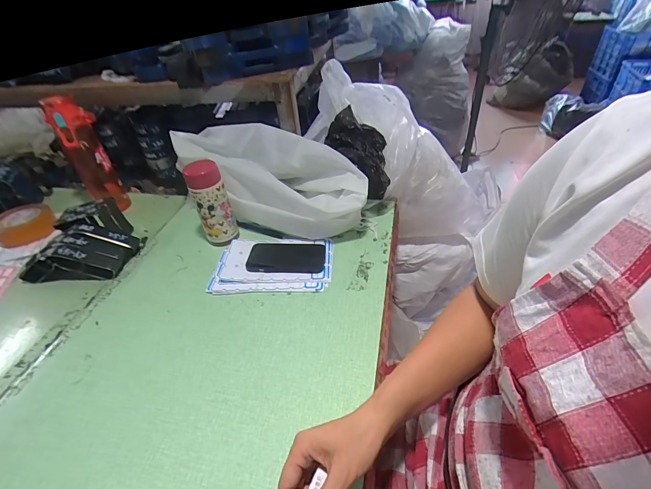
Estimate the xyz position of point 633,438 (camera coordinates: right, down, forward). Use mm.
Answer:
(158, 100, 172)

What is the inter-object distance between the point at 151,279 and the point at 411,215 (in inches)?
22.85

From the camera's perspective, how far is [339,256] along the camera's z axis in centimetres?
64.3

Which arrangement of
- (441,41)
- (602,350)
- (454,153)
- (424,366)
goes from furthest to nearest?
1. (454,153)
2. (441,41)
3. (424,366)
4. (602,350)

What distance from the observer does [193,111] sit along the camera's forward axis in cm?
82.5

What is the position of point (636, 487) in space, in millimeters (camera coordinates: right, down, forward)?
(154, 120, 165)

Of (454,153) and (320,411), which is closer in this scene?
(320,411)

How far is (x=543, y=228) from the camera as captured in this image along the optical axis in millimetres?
244

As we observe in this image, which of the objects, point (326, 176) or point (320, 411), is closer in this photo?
point (320, 411)

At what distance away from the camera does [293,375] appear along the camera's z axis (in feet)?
1.53

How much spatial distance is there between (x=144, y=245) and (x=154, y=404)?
37.4 centimetres

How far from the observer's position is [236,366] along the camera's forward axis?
19.25 inches

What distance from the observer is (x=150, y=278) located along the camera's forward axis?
63.4cm

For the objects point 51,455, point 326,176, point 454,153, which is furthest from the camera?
point 454,153

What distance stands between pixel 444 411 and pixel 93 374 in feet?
1.64

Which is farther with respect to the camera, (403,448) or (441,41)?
(441,41)

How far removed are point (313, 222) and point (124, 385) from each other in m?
0.40

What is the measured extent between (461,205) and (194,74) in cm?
64.4

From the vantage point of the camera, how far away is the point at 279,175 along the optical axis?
2.517 ft

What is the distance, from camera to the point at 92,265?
630mm

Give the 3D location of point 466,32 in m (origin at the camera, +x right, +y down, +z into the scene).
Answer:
(0.857, -1.296, 2.042)

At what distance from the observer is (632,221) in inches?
7.54

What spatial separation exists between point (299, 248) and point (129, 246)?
351 mm
